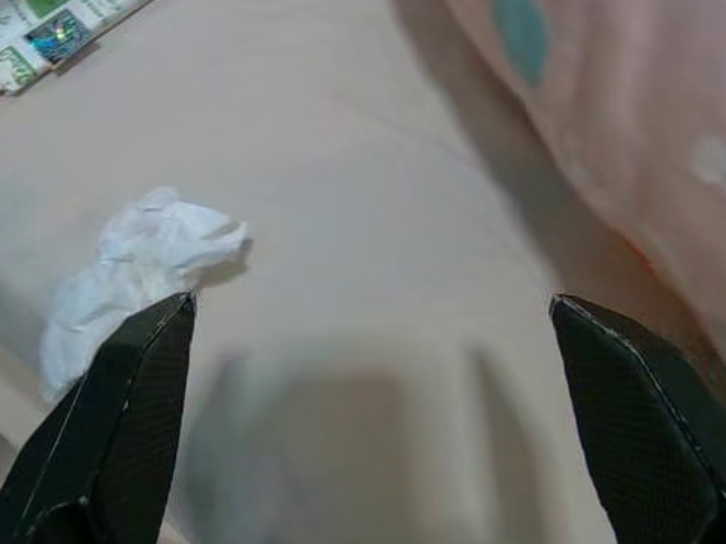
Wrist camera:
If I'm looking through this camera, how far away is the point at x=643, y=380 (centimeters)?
8.4 cm.

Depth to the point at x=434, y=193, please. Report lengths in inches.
9.0 in.

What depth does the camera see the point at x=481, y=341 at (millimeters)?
199 mm.

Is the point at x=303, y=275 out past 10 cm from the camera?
Yes.

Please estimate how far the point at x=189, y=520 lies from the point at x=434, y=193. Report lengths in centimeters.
13.6 cm.

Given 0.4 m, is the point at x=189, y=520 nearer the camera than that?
Yes.

